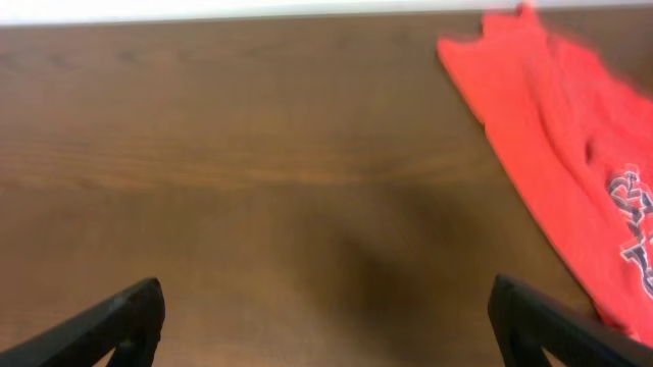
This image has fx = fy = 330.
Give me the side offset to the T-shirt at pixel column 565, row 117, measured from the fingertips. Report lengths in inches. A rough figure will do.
right 11 inches
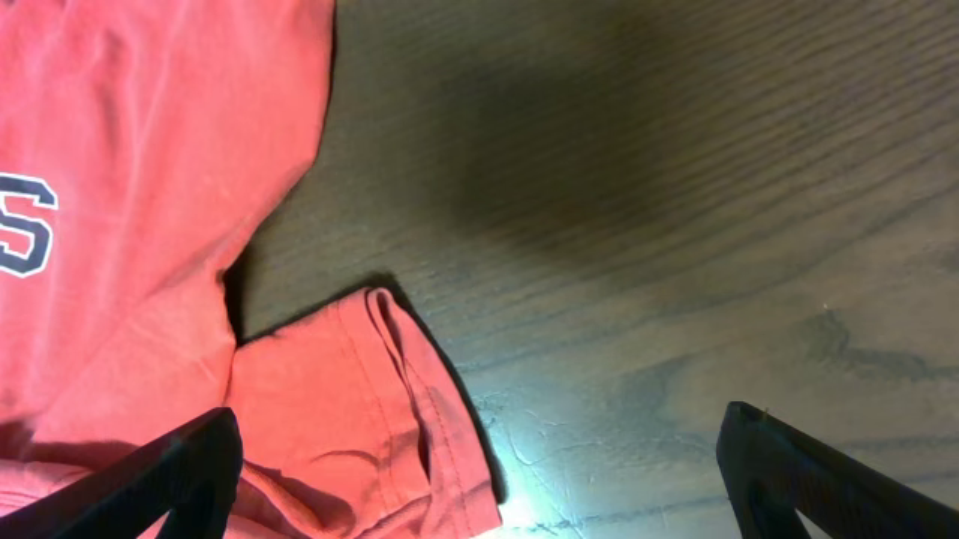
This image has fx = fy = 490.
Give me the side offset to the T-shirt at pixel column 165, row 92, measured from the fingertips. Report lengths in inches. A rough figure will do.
left 5 inches
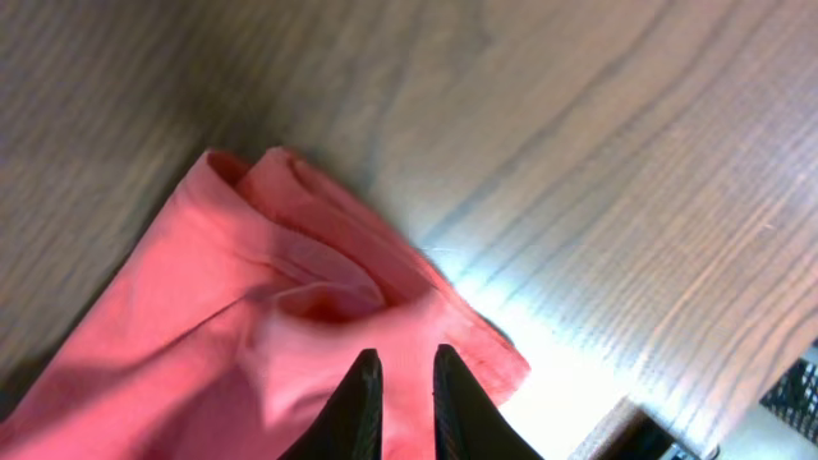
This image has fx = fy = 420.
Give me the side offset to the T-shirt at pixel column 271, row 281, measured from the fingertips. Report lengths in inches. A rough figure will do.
left 2 inches
